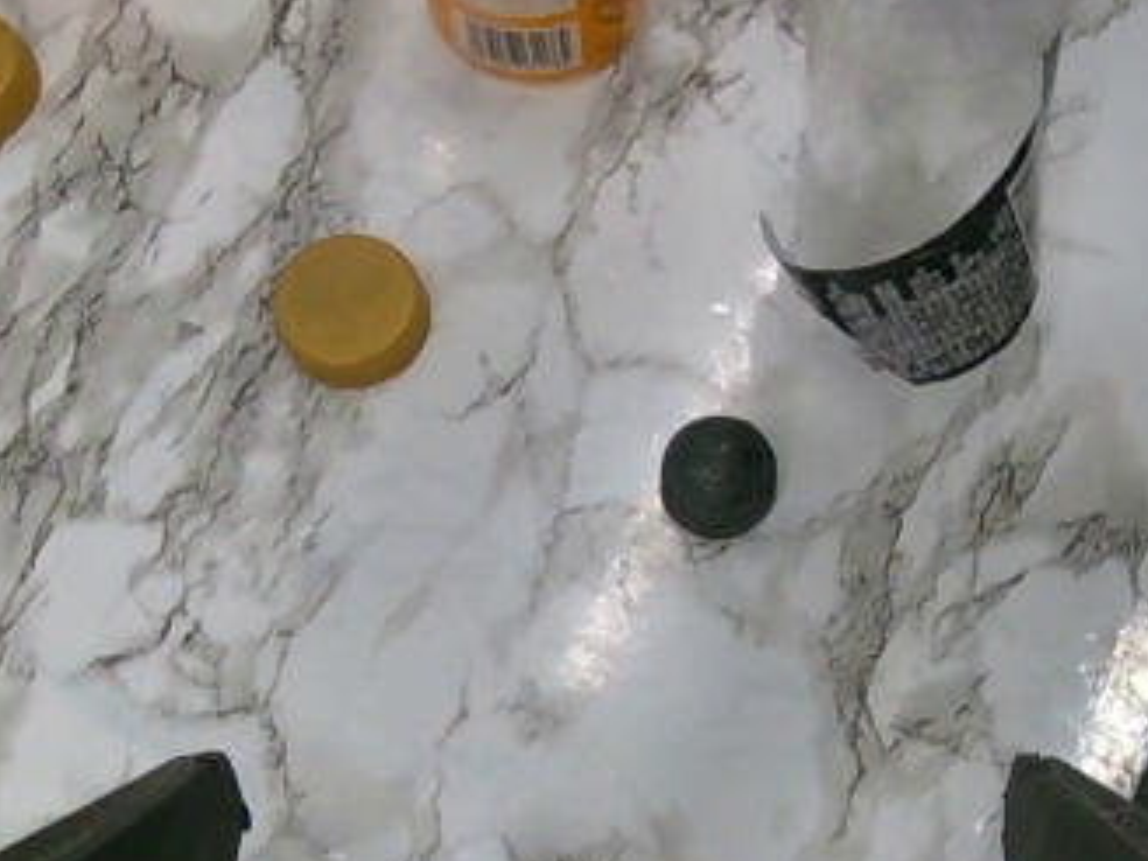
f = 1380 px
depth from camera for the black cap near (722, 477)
about 34.4 centimeters
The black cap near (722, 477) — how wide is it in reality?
about 2.8 centimeters
